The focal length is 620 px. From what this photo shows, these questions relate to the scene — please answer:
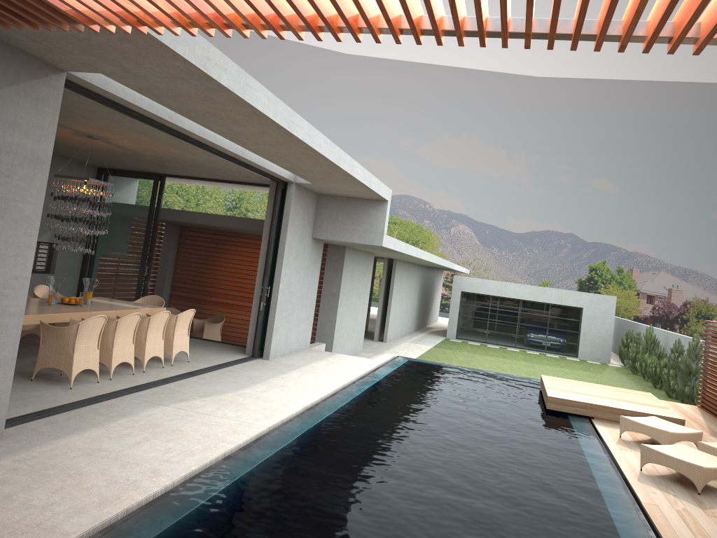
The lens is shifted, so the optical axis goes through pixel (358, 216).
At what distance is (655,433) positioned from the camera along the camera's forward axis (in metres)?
8.18

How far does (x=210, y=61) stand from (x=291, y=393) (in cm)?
519

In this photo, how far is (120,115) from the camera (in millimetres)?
7340

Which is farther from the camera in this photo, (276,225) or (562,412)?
(276,225)

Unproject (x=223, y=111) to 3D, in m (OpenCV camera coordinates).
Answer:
(-1.39, -1.09, 6.39)

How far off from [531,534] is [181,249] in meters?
13.6

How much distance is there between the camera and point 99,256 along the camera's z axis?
13.2 m

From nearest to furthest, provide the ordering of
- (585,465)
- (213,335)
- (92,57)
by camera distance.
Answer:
(92,57), (585,465), (213,335)

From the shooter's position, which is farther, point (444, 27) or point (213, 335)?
point (213, 335)

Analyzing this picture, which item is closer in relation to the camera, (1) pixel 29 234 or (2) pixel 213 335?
(1) pixel 29 234

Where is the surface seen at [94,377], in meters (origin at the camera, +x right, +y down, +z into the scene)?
(-3.38, 2.06, 7.91)

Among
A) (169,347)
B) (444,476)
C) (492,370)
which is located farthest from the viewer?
(492,370)

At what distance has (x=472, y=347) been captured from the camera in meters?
24.5

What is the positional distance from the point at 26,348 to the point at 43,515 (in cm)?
593

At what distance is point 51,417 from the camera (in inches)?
241

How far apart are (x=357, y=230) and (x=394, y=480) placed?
7222 mm

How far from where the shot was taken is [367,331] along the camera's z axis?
2513cm

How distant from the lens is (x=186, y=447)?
5745 mm

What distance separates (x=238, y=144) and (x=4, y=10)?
462 cm

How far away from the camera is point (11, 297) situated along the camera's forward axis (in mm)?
5264

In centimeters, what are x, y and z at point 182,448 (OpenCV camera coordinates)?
(-162, 214, 571)

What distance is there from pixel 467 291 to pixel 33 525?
24442mm

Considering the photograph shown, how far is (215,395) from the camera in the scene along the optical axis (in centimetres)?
795
